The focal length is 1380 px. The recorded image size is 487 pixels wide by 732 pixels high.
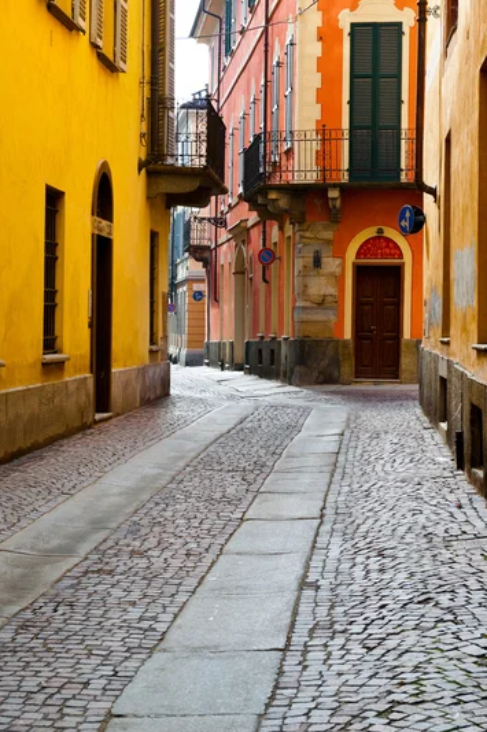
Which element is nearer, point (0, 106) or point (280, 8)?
point (0, 106)

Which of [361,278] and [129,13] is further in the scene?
[361,278]

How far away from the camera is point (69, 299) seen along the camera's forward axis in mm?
15182

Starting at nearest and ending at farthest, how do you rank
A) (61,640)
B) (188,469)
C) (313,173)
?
1. (61,640)
2. (188,469)
3. (313,173)

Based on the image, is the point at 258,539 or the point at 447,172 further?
the point at 447,172

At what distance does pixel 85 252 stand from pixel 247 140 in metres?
21.9

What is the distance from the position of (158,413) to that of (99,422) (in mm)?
2157

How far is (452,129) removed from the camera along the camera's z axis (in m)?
13.8

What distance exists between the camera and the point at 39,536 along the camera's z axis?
8392 millimetres

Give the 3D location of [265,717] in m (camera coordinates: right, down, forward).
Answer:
(0.07, 1.20, 4.70)

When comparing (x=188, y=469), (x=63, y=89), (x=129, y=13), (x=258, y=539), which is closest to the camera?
(x=258, y=539)

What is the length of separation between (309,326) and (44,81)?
1463 cm

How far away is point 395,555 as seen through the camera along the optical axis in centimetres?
768

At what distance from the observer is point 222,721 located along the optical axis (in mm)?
4640

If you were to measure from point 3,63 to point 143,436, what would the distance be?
4.60 meters

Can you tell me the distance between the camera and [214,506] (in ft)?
32.0

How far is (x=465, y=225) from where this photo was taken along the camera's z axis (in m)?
12.0

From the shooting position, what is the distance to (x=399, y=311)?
28.0 meters

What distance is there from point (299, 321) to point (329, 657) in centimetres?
2230

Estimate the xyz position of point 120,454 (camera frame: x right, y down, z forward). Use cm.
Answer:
(-116, 83, 1299)

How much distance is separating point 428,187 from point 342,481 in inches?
263

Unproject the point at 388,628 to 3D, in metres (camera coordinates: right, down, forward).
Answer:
(0.63, 1.13, 5.94)

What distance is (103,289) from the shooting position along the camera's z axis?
17.9m
